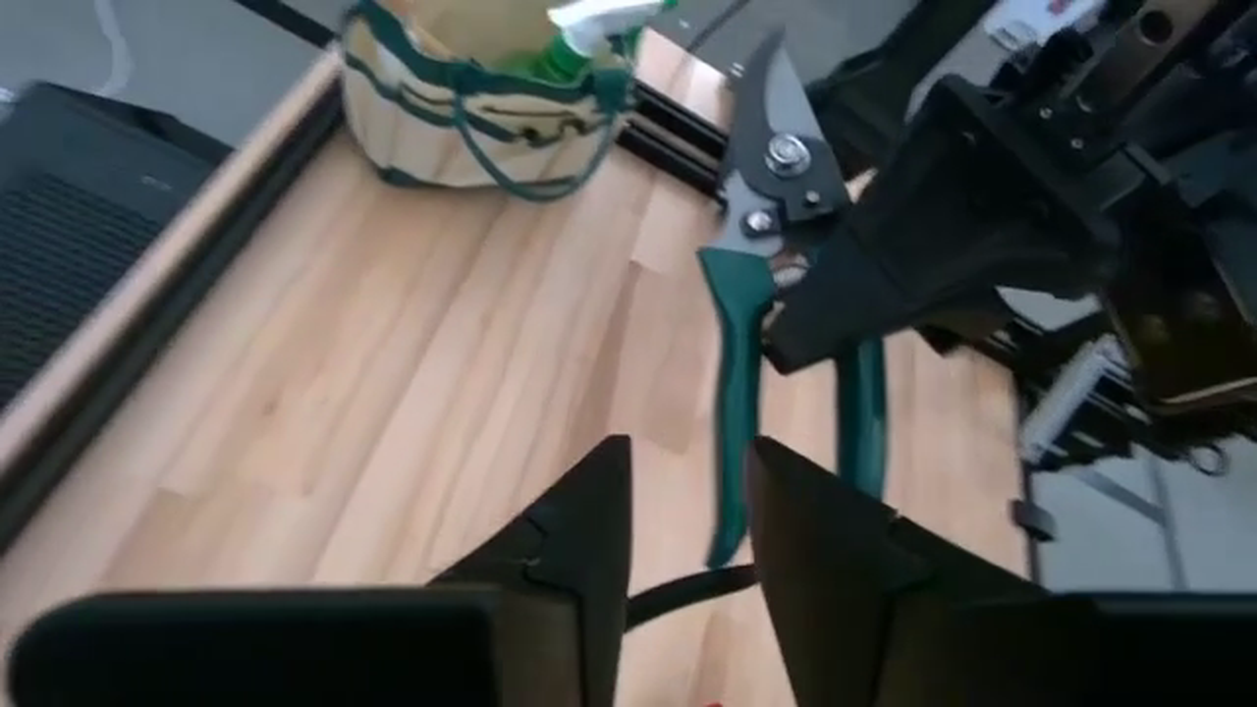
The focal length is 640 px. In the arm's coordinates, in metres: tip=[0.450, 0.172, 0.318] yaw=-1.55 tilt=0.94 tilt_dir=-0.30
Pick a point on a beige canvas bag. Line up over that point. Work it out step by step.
Beige canvas bag: at (482, 108)
Spot straight below the gripper: (430, 648)
Error right in the picture ≈ -0.034 m (measured parallel to the ground, though from here the point appears right of the landing spot)
Error up in the picture ≈ 0.295 m
Picture right, in the arm's axes = (cos(yaw), sin(yaw)) = (cos(-1.55), sin(-1.55)) = (0.021, -1.000)
Picture up, in the arm's axes = (-sin(yaw), cos(yaw)) = (1.000, 0.021)
Move = error right × picture right + error up × picture up = -0.034 × (0.021, -1.000) + 0.295 × (1.000, 0.021) = (0.294, 0.040) m
Goal = tip + move = (0.450, 0.172) + (0.294, 0.040) = (0.744, 0.212) m
Distance to move = √(0.294² + 0.040²) = 0.297 m
Already lined up (within 0.02 m)? 0.297 ≥ 0.02, so no
